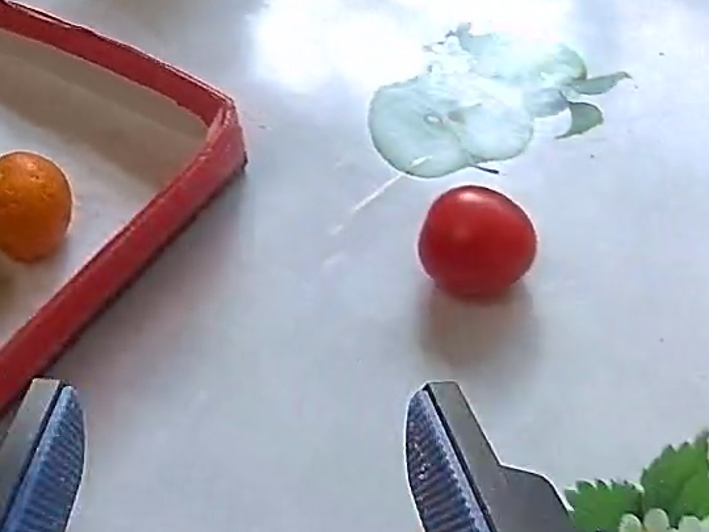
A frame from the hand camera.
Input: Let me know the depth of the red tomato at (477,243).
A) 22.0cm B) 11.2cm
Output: A)
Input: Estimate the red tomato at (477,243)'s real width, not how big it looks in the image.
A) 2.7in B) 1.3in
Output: B)
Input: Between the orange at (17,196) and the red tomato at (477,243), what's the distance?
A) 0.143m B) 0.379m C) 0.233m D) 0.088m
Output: A)
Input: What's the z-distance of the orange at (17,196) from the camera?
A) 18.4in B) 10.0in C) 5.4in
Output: B)
